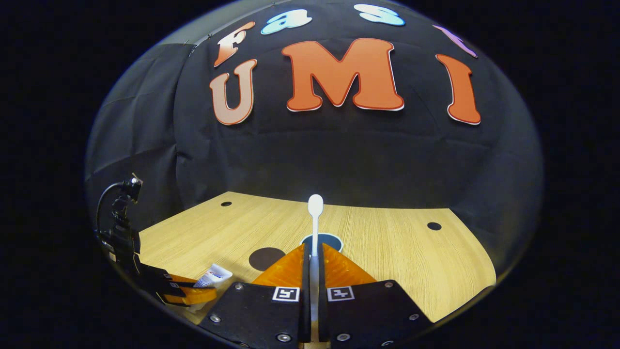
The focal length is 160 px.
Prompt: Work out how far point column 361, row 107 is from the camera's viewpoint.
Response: The camera depth at point column 361, row 107 is 387 mm.

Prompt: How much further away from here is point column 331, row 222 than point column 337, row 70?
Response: The distance from the camera to point column 331, row 222 exceeds that to point column 337, row 70 by 139 mm.

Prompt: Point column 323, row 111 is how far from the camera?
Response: The depth of point column 323, row 111 is 429 mm.

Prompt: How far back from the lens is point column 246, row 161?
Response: The image puts point column 246, row 161 at a depth of 626 mm.

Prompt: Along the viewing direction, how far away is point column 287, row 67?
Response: From the viewpoint of this photo, point column 287, row 67 is 373 mm away.

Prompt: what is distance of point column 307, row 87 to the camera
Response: From where the picture was taken, point column 307, row 87 is about 399 mm away.

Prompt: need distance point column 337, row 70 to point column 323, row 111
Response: distance from point column 337, row 70 to point column 323, row 111 is roughly 158 mm

